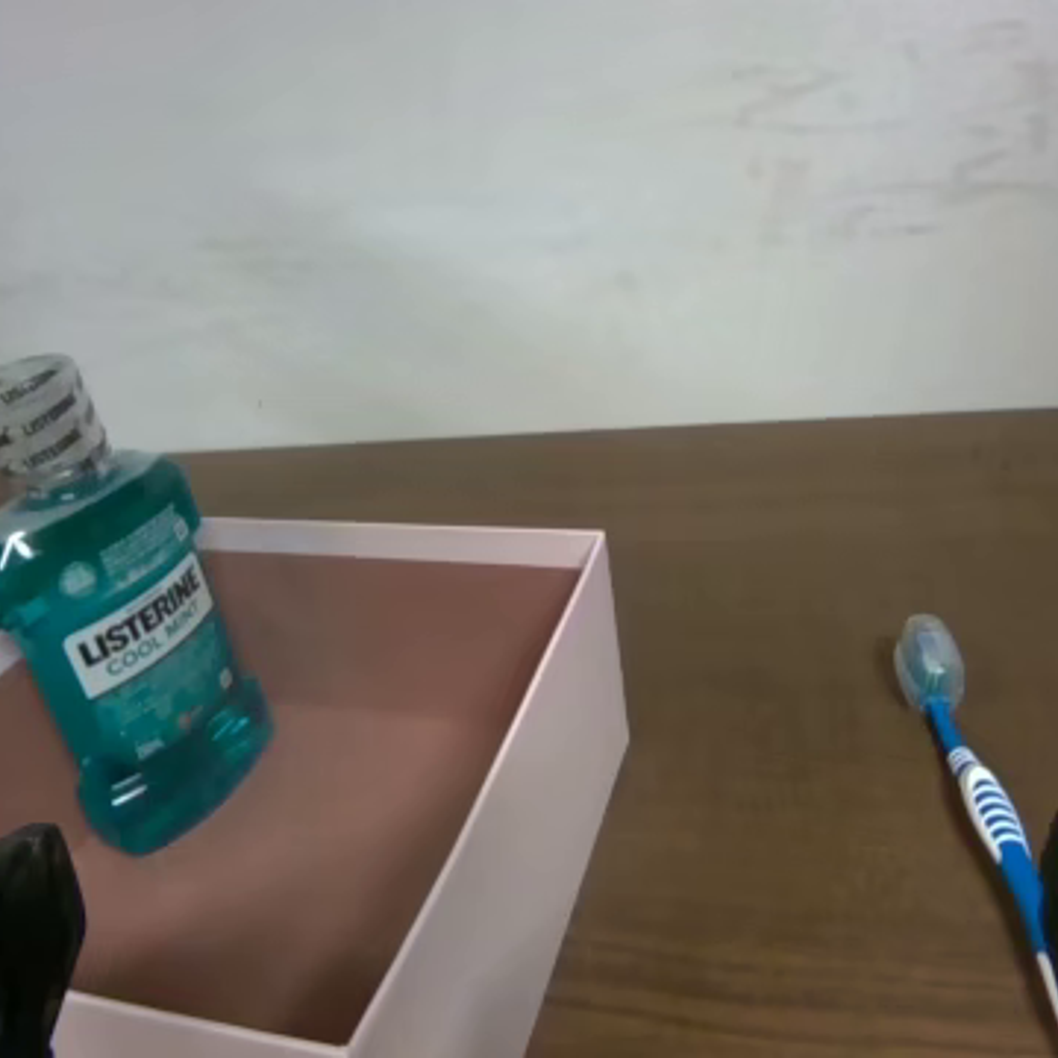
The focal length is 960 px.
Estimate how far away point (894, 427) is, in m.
0.582
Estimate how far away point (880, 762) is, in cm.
34.1
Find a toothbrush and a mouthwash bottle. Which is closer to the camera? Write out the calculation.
Toothbrush: pixel (927, 648), depth ~ 35.8 cm
Mouthwash bottle: pixel (83, 568), depth ~ 29.8 cm
Comparison: 29.8 < 35.8
Closer to the camera: mouthwash bottle
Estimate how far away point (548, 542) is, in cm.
33.1
